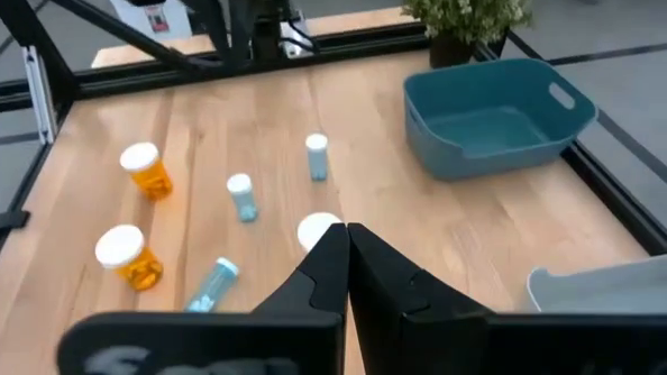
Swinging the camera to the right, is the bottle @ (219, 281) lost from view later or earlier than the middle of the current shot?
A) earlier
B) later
A
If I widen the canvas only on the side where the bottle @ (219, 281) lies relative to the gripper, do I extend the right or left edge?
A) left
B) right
A
